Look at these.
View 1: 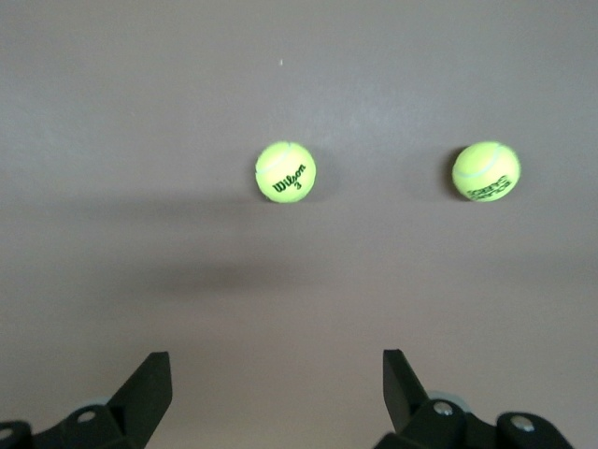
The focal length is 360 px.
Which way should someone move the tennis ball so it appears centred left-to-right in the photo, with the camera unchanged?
left

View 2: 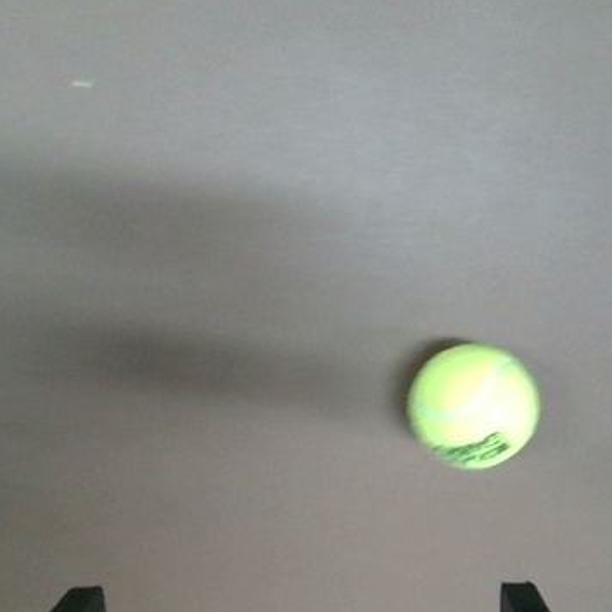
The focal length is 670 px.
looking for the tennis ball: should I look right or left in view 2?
right

